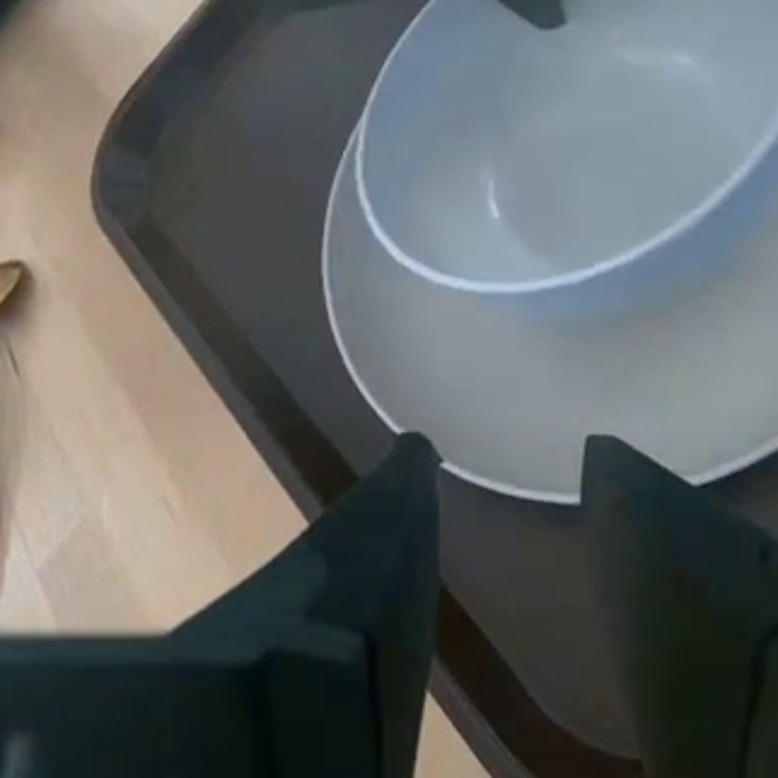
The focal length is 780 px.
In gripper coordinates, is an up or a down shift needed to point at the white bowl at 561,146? up
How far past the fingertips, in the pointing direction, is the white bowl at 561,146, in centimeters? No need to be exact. 21
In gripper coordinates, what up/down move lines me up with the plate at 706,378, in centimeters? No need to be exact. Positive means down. 5
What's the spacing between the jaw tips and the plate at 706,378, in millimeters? 170
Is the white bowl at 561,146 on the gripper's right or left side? right
